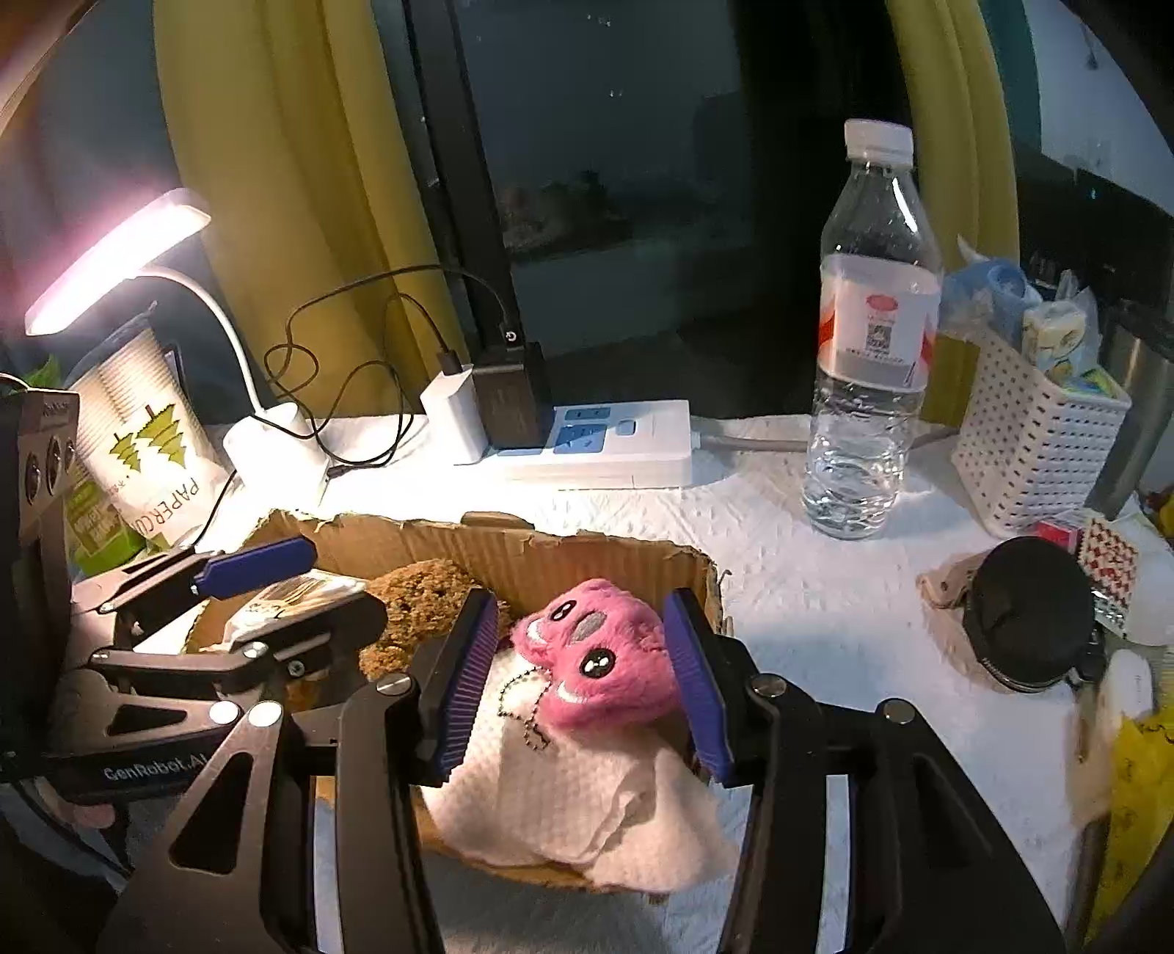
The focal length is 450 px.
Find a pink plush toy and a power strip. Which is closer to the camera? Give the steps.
Pink plush toy: at (596, 637), depth ≈ 14.6 cm
Power strip: at (637, 442), depth ≈ 30.4 cm
Compare the depths: 14.6 < 30.4
Closer to the camera: pink plush toy
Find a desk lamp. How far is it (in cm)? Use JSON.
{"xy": [287, 468], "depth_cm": 34.6}
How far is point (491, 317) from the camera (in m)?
0.66
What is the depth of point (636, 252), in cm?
65.4
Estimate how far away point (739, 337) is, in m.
0.76
